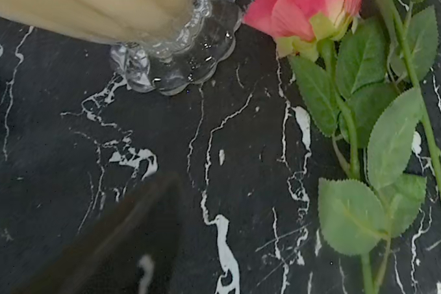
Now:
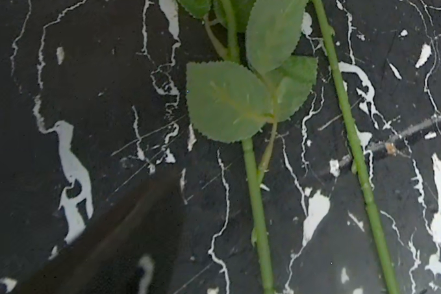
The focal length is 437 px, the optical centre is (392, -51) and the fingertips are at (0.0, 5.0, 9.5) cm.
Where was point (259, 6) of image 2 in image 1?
[378, 128]
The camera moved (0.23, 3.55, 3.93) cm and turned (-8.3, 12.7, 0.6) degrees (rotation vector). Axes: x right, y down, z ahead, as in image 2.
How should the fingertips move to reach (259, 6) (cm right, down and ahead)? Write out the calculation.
Match in image 1: (378, 128)
Lens distortion: small, but non-square pixels can throw off triangulation
Depth ≈ 23.0 cm
Right of the camera ≈ -7.0 cm
Down from the camera ≈ 2.8 cm
From the fingertips = (right, down, depth) − fingertips = (-7.0, 2.8, 23.0) − (0.0, 5.0, 9.5) = (-7.0, -2.2, 13.5) cm
Is that point where the fingertips would close? no
